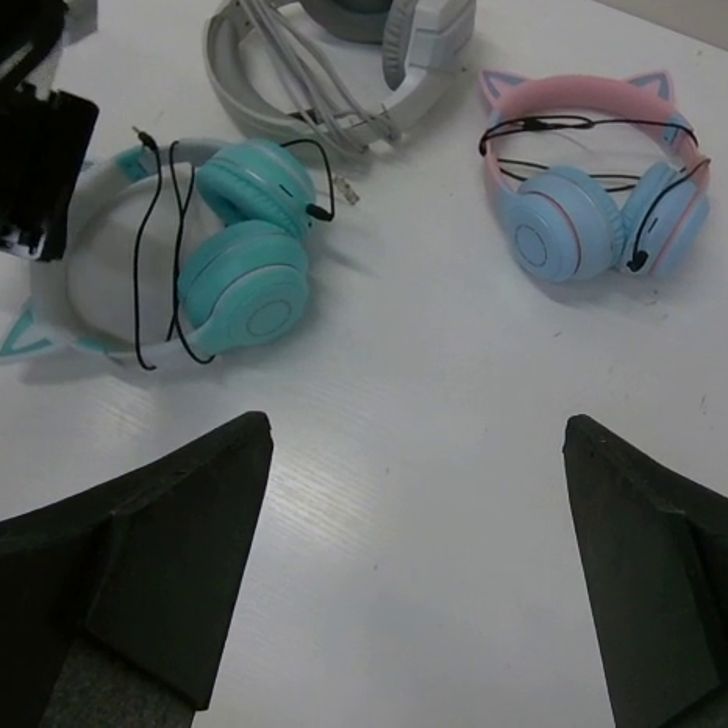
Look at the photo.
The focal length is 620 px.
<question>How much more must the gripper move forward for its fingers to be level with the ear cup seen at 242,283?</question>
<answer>About 19.4 centimeters.</answer>
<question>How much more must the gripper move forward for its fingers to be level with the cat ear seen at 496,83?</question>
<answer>About 42.3 centimeters.</answer>
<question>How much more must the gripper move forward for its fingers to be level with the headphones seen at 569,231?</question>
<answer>About 24.6 centimeters.</answer>
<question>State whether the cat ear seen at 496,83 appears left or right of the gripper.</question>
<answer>Right.</answer>
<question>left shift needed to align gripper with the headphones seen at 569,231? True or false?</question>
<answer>False.</answer>
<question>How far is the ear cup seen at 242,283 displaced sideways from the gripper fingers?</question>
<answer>11.7 centimeters to the left.</answer>
